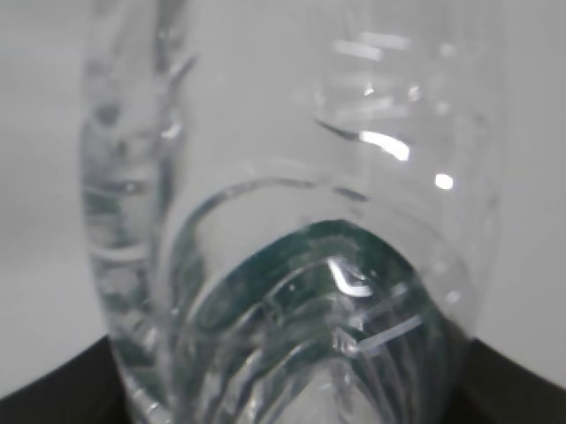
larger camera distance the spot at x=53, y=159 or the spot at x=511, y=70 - the spot at x=511, y=70
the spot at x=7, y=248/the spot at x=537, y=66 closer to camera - the spot at x=7, y=248
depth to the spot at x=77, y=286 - 32.1 cm
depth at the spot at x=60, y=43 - 28.1 cm
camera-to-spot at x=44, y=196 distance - 29.3 cm
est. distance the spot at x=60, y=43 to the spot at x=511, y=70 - 33.2 cm
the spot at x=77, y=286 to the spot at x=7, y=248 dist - 5.9 cm
